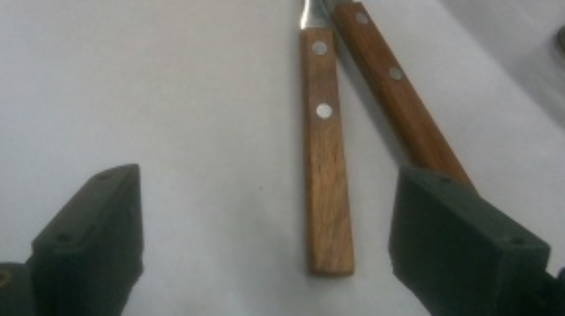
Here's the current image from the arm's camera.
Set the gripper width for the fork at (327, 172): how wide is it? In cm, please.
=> 1.4
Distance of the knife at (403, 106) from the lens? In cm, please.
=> 16.2
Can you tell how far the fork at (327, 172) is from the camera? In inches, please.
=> 6.2
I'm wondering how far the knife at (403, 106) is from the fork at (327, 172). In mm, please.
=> 40
